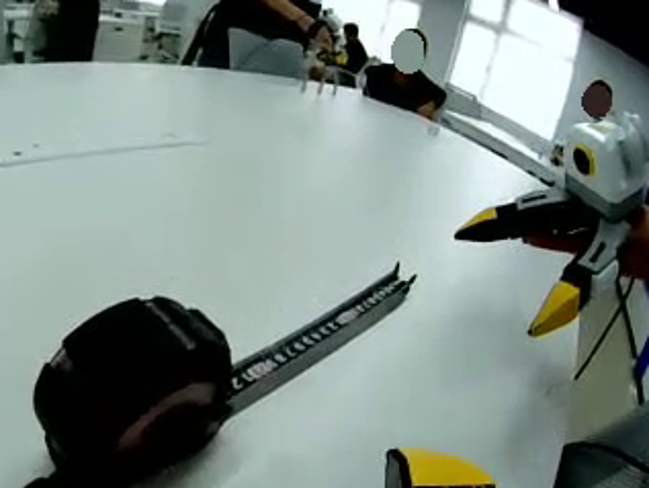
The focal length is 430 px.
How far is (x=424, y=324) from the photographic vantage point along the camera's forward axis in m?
0.390

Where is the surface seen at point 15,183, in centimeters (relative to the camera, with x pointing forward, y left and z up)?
(34.2, 29.8, 6.4)

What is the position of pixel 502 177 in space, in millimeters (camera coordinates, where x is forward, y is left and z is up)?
(1343, -606, 214)

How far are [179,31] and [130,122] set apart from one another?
4792 millimetres

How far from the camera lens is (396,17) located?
5.373 meters

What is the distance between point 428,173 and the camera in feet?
3.061

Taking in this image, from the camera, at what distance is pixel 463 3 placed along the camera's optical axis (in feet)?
16.011

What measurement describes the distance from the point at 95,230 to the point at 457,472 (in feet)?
1.084

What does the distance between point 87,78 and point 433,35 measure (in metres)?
5.454

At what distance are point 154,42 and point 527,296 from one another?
191.67 inches

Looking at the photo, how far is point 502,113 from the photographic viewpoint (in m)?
5.082

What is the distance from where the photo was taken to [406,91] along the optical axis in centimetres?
202.7

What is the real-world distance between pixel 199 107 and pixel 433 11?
17.952 ft

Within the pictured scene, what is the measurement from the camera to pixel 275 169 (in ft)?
1.999

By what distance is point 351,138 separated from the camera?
962 mm

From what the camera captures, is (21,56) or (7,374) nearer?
(7,374)

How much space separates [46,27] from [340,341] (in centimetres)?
276.2

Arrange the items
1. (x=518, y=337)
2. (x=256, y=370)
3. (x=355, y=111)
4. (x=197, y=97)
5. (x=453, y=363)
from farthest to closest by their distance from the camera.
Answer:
(x=355, y=111)
(x=197, y=97)
(x=518, y=337)
(x=453, y=363)
(x=256, y=370)

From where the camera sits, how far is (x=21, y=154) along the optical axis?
39.5 centimetres

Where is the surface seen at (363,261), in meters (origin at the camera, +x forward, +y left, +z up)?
(0.452, -0.041, -0.018)

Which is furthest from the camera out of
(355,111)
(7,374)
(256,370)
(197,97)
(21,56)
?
(21,56)

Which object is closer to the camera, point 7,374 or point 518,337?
point 7,374

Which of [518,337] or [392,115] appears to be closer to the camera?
[518,337]
